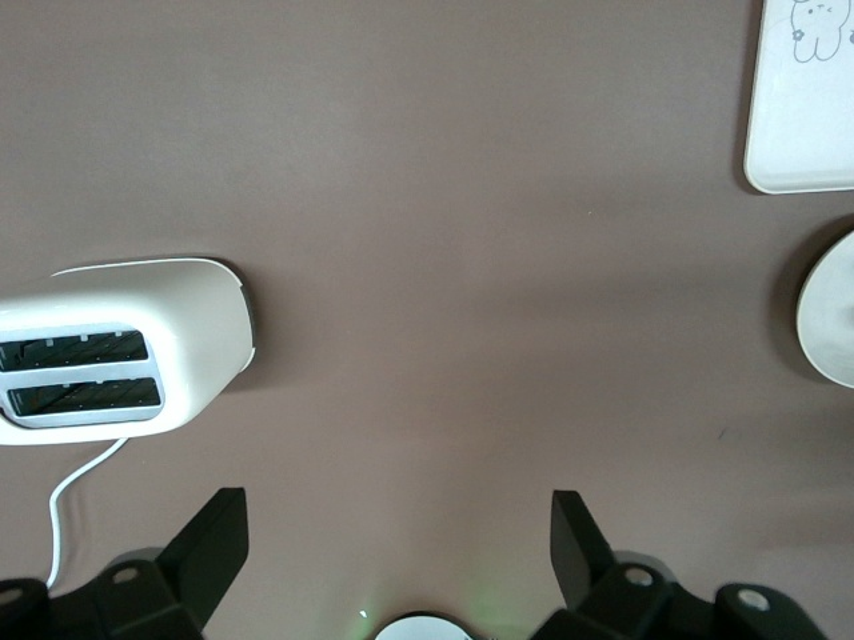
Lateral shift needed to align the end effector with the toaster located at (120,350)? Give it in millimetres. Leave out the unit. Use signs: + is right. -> -264
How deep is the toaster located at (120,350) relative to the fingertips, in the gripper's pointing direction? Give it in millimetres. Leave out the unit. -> 290
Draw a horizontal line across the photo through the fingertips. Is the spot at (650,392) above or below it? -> above
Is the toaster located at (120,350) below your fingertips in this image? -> no
